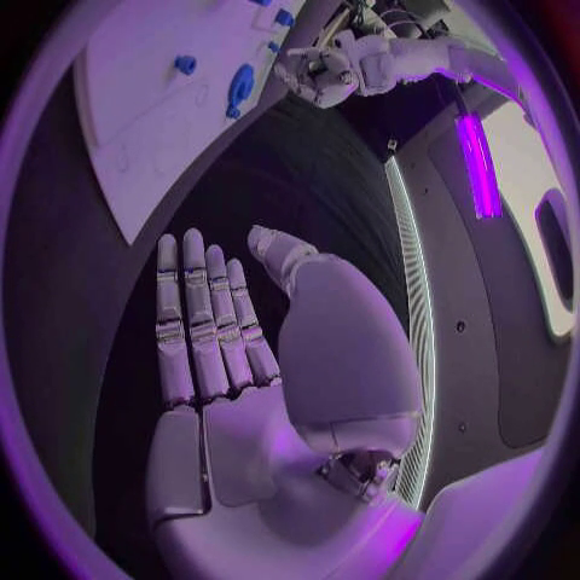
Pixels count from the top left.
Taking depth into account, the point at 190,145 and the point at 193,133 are 16 millimetres apart.
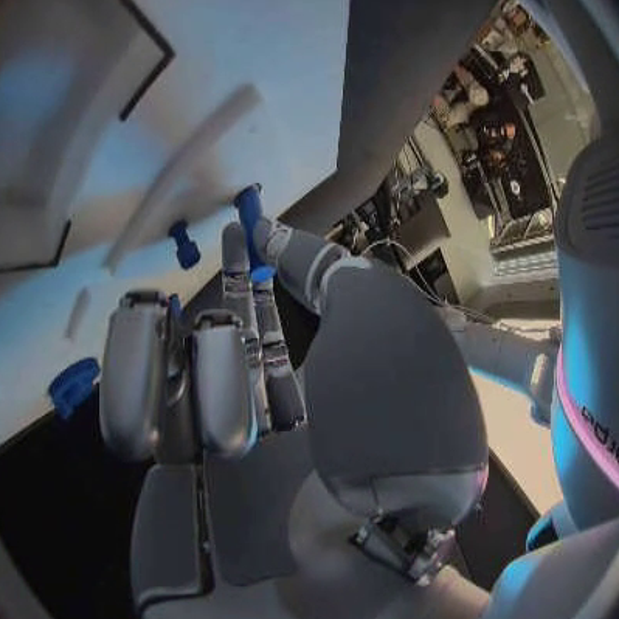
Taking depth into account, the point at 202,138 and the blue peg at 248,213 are 52 millimetres apart.
